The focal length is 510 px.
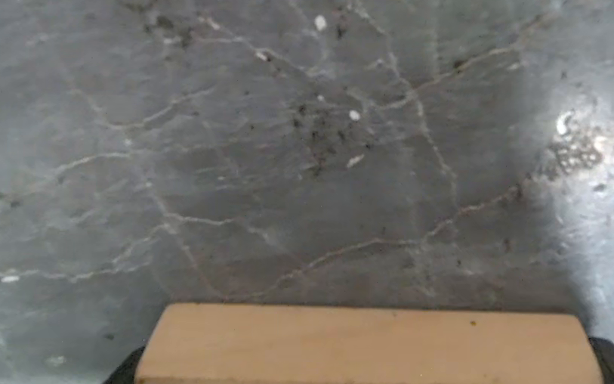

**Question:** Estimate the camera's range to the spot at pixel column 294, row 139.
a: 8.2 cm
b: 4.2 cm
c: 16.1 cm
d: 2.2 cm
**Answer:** a

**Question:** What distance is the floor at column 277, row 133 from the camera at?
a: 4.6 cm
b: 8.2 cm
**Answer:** b

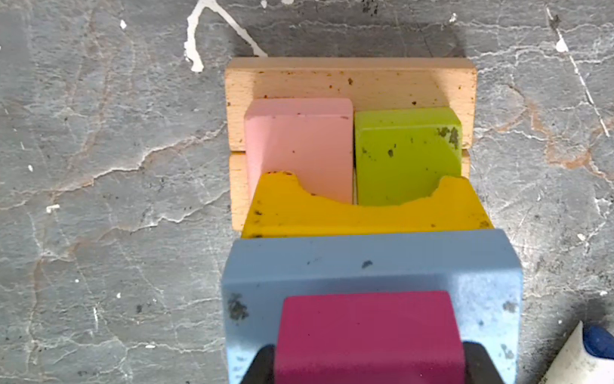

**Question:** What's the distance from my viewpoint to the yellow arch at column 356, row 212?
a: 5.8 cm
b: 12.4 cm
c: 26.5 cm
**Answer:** b

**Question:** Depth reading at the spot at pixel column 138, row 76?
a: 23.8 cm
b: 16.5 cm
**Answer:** b

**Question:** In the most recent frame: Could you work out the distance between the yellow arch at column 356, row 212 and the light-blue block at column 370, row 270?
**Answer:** 2.1 cm.

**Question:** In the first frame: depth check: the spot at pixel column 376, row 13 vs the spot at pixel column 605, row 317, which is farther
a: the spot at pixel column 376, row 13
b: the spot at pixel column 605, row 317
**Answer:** b

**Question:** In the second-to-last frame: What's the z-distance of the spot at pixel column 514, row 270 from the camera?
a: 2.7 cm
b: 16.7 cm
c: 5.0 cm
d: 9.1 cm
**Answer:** d

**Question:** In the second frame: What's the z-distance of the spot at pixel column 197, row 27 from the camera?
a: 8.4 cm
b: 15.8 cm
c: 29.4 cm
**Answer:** b

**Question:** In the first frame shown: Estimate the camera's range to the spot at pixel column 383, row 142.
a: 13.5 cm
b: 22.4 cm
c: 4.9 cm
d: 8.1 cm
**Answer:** d

